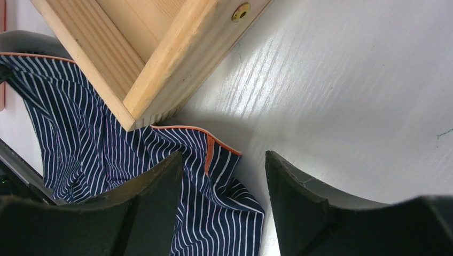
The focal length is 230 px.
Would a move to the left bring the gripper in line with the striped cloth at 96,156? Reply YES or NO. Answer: YES
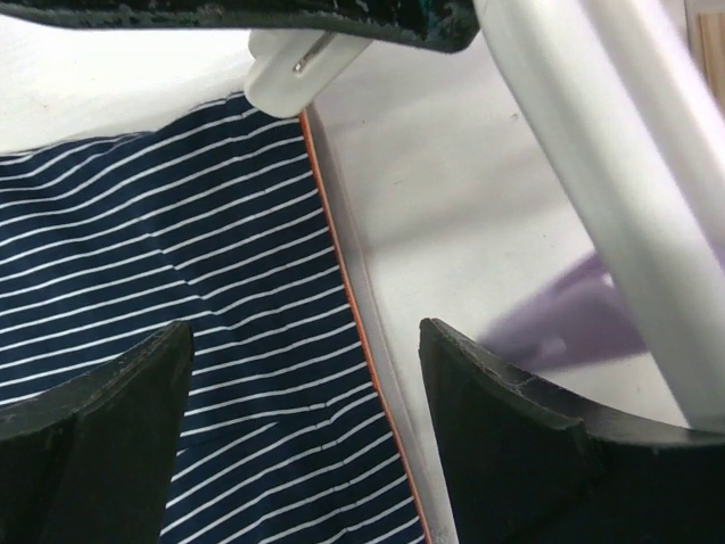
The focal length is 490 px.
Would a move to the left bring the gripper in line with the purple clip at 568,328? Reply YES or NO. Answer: NO
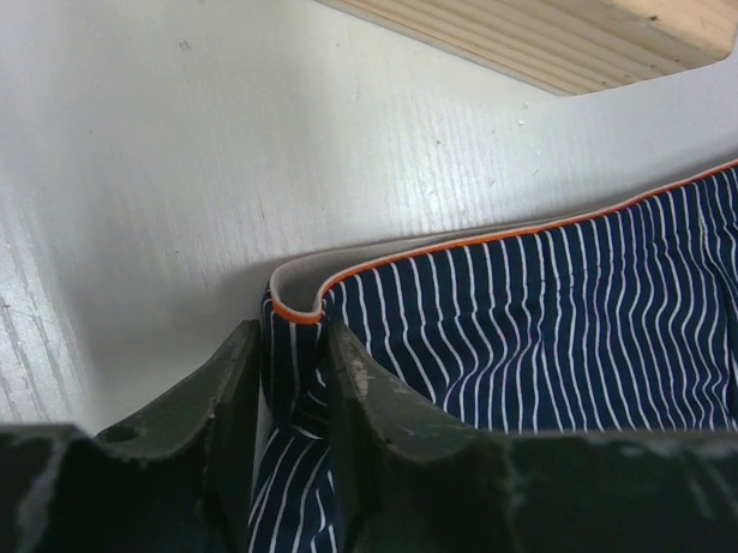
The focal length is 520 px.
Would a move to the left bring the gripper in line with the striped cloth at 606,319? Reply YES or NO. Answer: NO
